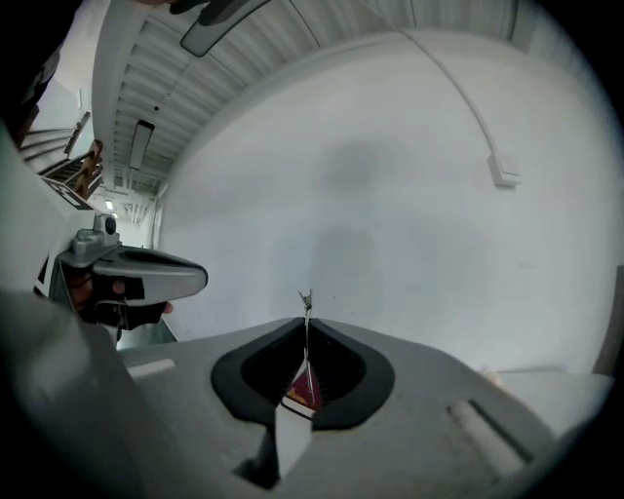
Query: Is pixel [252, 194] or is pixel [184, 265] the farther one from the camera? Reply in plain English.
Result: It's pixel [252, 194].
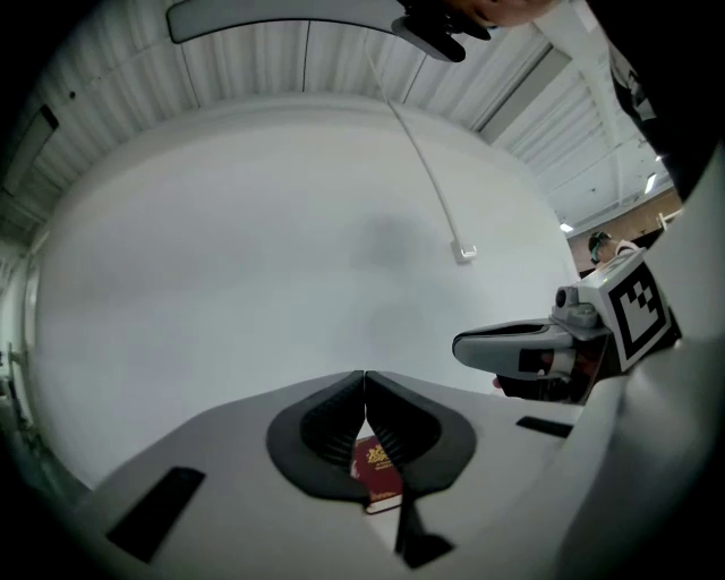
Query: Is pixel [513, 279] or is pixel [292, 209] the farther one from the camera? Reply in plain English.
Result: It's pixel [513, 279].
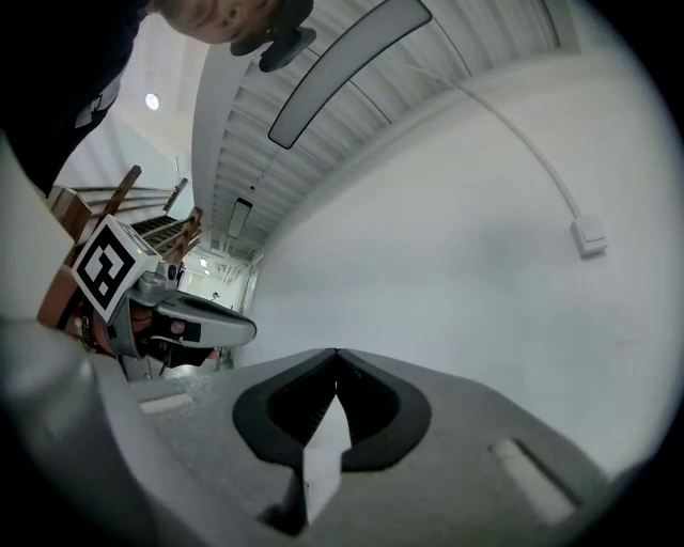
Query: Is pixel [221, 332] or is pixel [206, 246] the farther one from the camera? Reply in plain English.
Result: It's pixel [206, 246].
